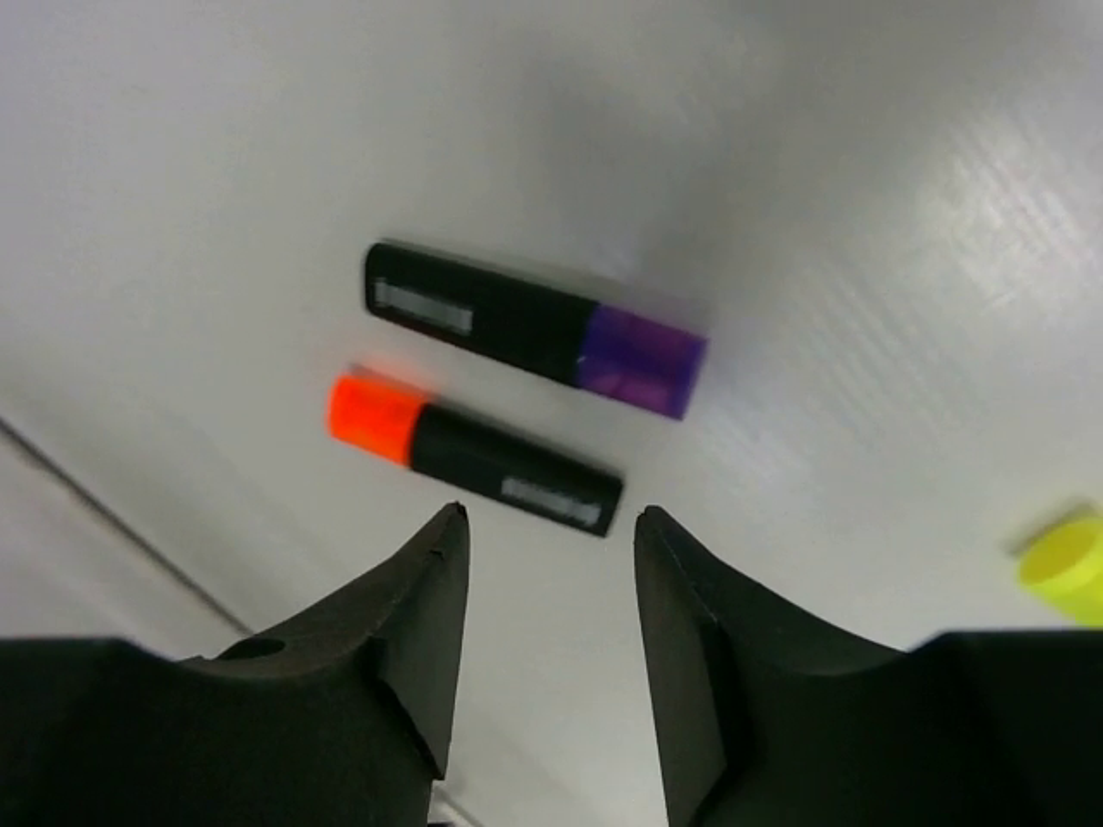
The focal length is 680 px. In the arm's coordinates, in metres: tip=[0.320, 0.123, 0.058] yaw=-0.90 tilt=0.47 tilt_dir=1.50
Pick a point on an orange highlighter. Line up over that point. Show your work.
Orange highlighter: pixel (392, 421)
Where the gripper would land: (620, 404)
Gap right in the picture ≈ -0.080 m
Gap up in the picture ≈ -0.022 m
Picture right, in the arm's axes = (cos(yaw), sin(yaw)) = (cos(-0.90), sin(-0.90)) = (0.622, -0.783)
Picture up, in the arm's axes = (-sin(yaw), cos(yaw)) = (0.783, 0.622)
Move = gap right · picture right + gap up · picture up = -0.080 · (0.622, -0.783) + (-0.022) · (0.783, 0.622) = (-0.067, 0.049) m
Goal = tip + move = (0.320, 0.123) + (-0.067, 0.049) = (0.253, 0.172) m
Distance to move = √((-0.067)² + 0.049²) = 0.083 m
Lined up to begin with (within 0.02 m)? 0.083 ≥ 0.02, so no
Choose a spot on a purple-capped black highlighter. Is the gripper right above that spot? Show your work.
Purple-capped black highlighter: pixel (573, 340)
Where the gripper would land: (620, 404)
Gap right in the picture ≈ -0.016 m
Gap up in the picture ≈ 0.017 m
Picture right, in the arm's axes = (cos(yaw), sin(yaw)) = (cos(-0.90), sin(-0.90)) = (0.622, -0.783)
Picture up, in the arm's axes = (-sin(yaw), cos(yaw)) = (0.783, 0.622)
Move = gap right · picture right + gap up · picture up = -0.016 · (0.622, -0.783) + 0.017 · (0.783, 0.622) = (0.003, 0.023) m
Goal = tip + move = (0.320, 0.123) + (0.003, 0.023) = (0.323, 0.146) m
Distance to move = √(0.003² + 0.023²) = 0.023 m
Lined up (within 0.02 m)? 0.023 ≥ 0.02, so no
